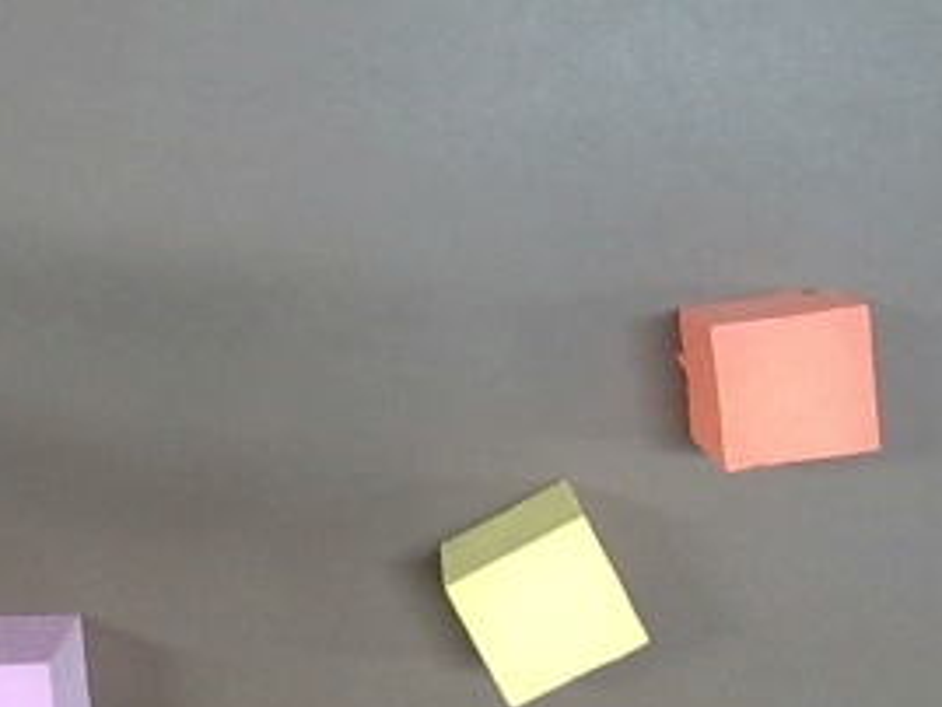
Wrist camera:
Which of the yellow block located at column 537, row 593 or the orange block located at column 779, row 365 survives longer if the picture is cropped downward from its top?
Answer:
The yellow block.
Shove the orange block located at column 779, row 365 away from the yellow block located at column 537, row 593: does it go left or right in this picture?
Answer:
Right.
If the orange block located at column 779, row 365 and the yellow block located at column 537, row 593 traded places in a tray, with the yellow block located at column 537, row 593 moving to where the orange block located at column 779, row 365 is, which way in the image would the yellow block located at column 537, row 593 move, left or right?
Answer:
Right.
